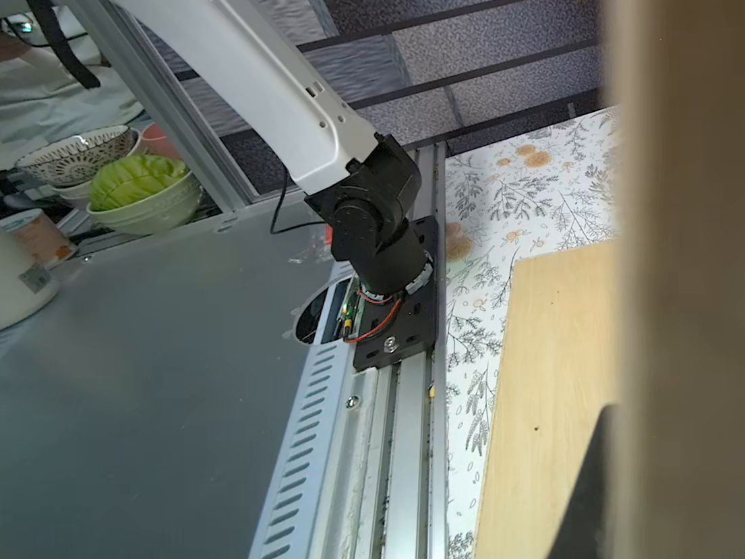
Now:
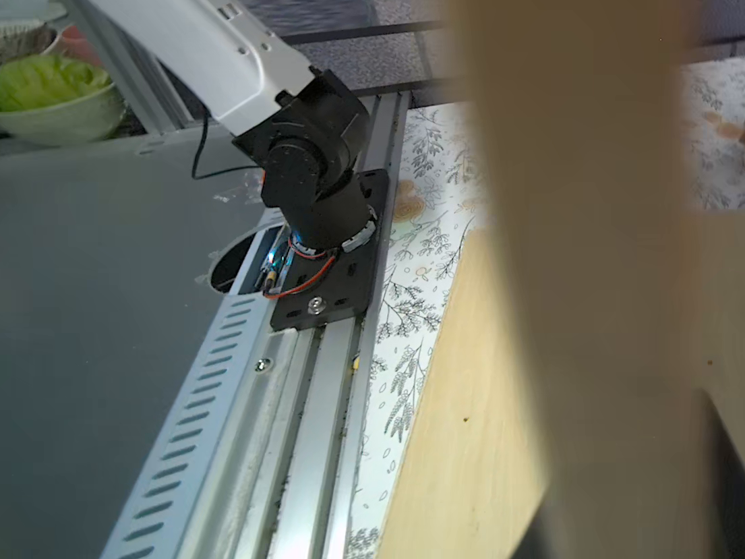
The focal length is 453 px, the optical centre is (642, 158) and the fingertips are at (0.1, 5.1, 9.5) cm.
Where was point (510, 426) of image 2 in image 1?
[578, 429]
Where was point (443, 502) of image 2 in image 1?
[526, 500]
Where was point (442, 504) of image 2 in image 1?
[525, 502]
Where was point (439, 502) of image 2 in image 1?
[523, 500]
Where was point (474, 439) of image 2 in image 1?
[546, 445]
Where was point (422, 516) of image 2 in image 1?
[509, 516]
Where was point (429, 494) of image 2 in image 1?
[512, 497]
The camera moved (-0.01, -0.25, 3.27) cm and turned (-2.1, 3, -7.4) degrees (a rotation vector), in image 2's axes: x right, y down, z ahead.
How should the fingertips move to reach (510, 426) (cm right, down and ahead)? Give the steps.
In image 1: (578, 429)
Lens distortion: small, but non-square pixels can throw off triangulation
Estimated depth: about 29.1 cm
Right of the camera: about -8.5 cm
Down from the camera: about 16.1 cm
Offset = (right, down, depth) - fingertips = (-8.5, 16.1, 29.1) - (0.1, 5.1, 9.5) = (-8.6, 11.0, 19.6) cm
Is that point where the fingertips would close? no
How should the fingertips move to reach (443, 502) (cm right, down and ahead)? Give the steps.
In image 1: (526, 500)
Lens distortion: small
Without the rotation = (526, 500) rotated by (2.1, -3, 7.4) degrees = (462, 461)
Shift in y = 461 - 502 = -41 px
Pixels from centre = 461 - 158 = 303 px
Depth = (focal length * move down - pixels from centre * move ahead) / shift = (453 * (-0.25) - 303 * 3.27) / (-41) = (-113.25 - 990.81) / (-41) = -1104.06 / (-41) = 26.9 cm
Right of the camera: about -11.9 cm
Down from the camera: about 19.1 cm
Offset = (right, down, depth) - fingertips = (-11.9, 19.1, 26.9) - (0.1, 5.1, 9.5) = (-12.0, 14.0, 17.4) cm
Is that point where the fingertips would close? no
